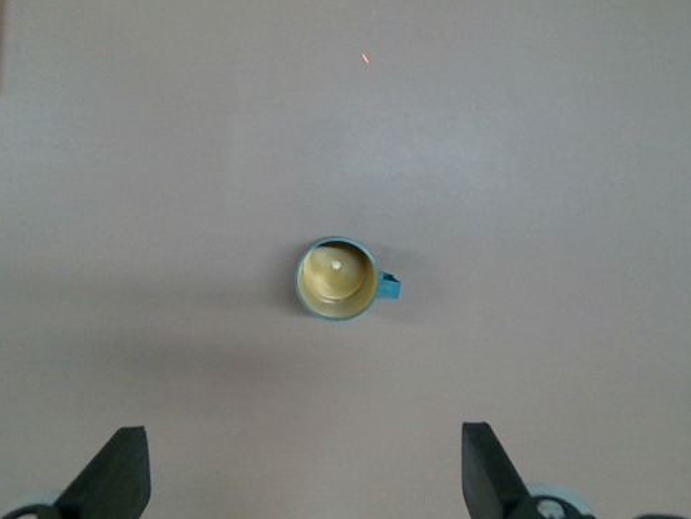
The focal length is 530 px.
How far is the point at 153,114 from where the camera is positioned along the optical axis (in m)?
0.59

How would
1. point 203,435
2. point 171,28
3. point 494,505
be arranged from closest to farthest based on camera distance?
point 494,505 → point 171,28 → point 203,435

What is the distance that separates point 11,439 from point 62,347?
0.13 meters

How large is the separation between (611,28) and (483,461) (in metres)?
0.62

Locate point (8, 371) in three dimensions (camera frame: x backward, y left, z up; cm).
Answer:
(-61.6, 39.2, -13.0)

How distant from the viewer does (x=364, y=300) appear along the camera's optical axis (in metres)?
0.57

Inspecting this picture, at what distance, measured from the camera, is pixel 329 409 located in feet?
2.06

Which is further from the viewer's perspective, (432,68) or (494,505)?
(432,68)

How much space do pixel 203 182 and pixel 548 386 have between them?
1.527 feet

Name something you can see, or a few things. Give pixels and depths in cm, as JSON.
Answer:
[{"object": "cup", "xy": [337, 280], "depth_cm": 61.3}]

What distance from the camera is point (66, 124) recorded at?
0.59 m

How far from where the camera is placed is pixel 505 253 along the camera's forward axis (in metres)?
0.61

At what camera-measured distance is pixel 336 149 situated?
1.966ft

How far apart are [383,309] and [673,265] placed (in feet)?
1.12

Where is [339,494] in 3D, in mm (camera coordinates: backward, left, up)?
(-639, 8, -278)

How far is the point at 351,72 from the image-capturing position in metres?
0.59

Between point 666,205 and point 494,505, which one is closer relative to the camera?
point 494,505

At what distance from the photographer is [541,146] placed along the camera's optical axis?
0.60m
